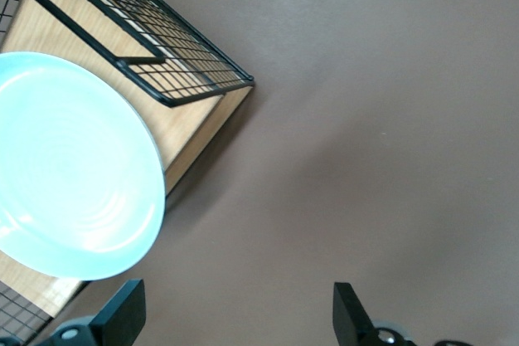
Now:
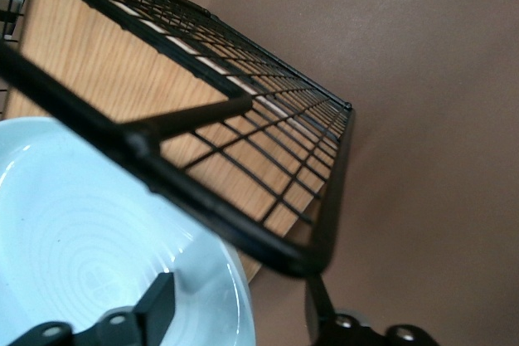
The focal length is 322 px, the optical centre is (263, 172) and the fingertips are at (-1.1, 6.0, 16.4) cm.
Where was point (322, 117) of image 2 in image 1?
[217, 78]
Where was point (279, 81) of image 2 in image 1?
[194, 53]
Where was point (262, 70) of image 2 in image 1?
[183, 45]
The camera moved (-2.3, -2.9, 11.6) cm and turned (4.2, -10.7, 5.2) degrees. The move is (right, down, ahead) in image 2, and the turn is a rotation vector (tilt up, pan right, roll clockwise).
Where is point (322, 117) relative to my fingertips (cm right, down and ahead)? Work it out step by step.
Match in image 1: (217, 78)
Lens distortion: small
Corrected for the turn = (217, 78) rotated by (-4.2, 10.7, -5.2) degrees = (271, 106)
Disparity in x = 271 − 322 = -51 px
Pixels from centre = 271 − 263 = 8 px
Depth = (focal length × move right − pixels from centre × move ahead) / disparity = (322 × (-2.3) − 8 × 11.6) / (-51) = (-740.6 − 92.8) / (-51) = -833.4 / (-51) = 16.3 cm
Right of the camera = (x − centre x) × depth / focal length = (322 − 263) × 16.3 / 322 = 3.0 cm
Down from the camera = (y − centre y) × depth / focal length = (117 − 172) × 16.3 / 322 = -2.8 cm
Offset = (right, down, depth) − fingertips = (3.0, -2.8, 16.3) − (-1.1, 6.0, 16.4) = (4.1, -8.8, -0.1) cm
If I closed now, would that point be between the fingertips? no
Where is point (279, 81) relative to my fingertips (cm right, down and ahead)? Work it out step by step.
Match in image 1: (194, 53)
Lens distortion: small
Corrected for the turn = (194, 53) rotated by (-4.2, 10.7, -5.2) degrees = (247, 85)
Disparity in x = 247 − 279 = -32 px
Pixels from centre = 247 − 263 = -16 px
Depth = (focal length × move right − pixels from centre × move ahead) / disparity = (322 × (-2.3) − (-16) × 11.6) / (-32) = (-740.6 − (-185.6)) / (-32) = -555 / (-32) = 17.3 cm
Right of the camera = (x − centre x) × depth / focal length = (279 − 263) × 17.3 / 322 = 0.9 cm
Down from the camera = (y − centre y) × depth / focal length = (81 − 172) × 17.3 / 322 = -4.9 cm
Offset = (right, down, depth) − fingertips = (0.9, -4.9, 17.3) − (-1.1, 6.0, 16.4) = (2.0, -10.9, 0.9) cm
If I closed now, would that point be between the fingertips? no
